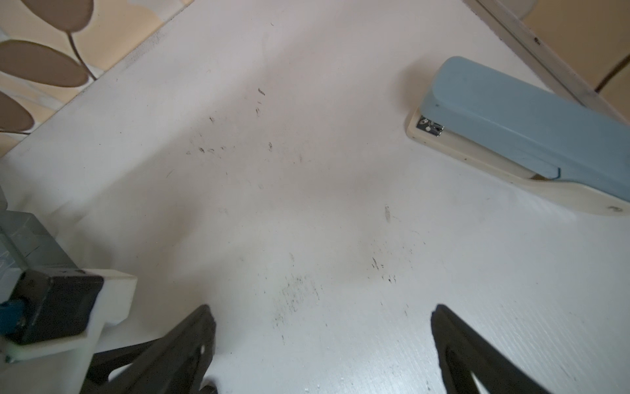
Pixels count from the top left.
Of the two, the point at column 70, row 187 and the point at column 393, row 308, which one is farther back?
The point at column 70, row 187
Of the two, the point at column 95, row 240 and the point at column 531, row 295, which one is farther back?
The point at column 95, row 240
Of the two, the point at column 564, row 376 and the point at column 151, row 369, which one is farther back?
The point at column 564, row 376
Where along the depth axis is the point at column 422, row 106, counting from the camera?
Approx. 168 millimetres
